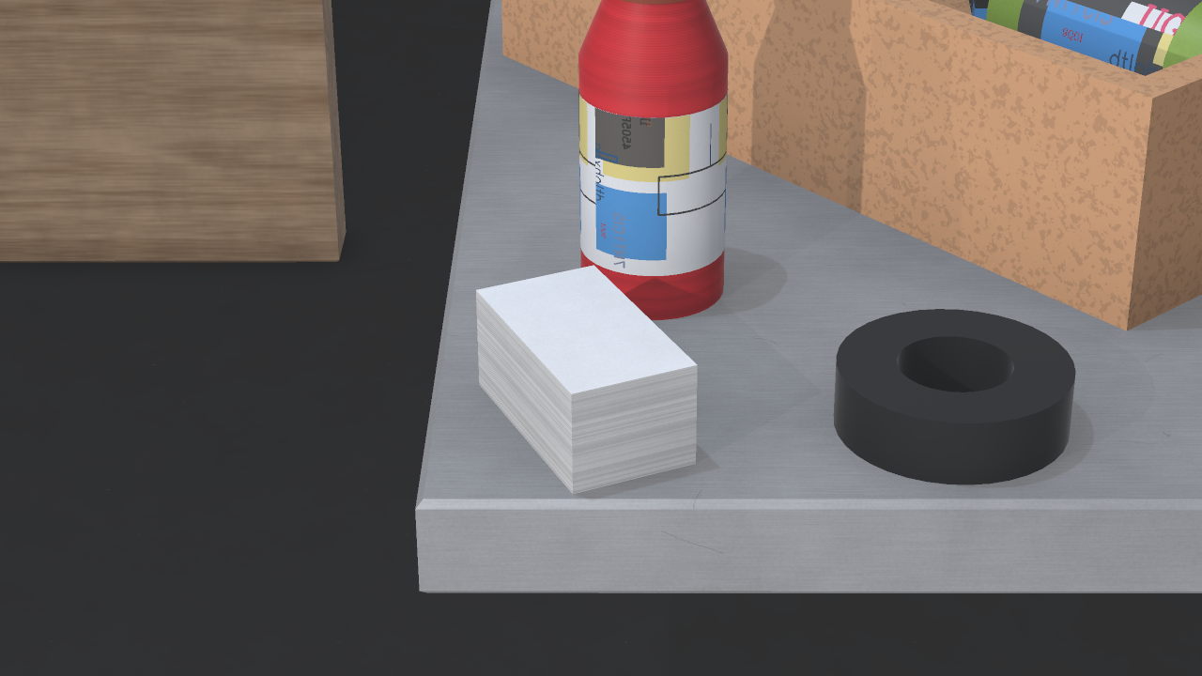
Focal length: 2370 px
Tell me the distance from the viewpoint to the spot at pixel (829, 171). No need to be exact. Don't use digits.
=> Thirty-one inches
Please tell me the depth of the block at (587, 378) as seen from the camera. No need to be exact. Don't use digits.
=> Twenty-five inches
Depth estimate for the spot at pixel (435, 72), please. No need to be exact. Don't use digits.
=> One hundred twenty-three inches
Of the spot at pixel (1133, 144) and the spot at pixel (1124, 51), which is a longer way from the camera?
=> The spot at pixel (1124, 51)
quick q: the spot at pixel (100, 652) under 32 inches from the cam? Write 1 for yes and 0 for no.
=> 0
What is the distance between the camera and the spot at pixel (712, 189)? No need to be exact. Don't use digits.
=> Twenty-eight inches
